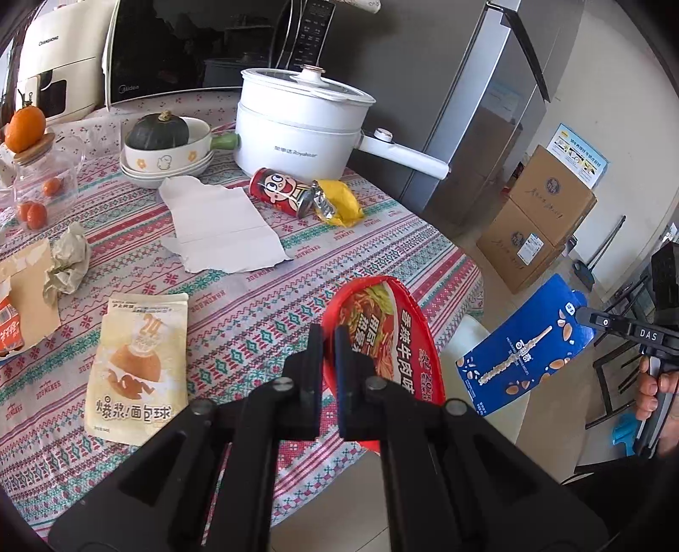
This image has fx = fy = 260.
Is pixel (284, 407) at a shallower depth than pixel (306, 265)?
yes
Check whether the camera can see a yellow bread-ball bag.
yes
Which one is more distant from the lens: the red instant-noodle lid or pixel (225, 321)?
pixel (225, 321)
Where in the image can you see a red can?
(280, 191)
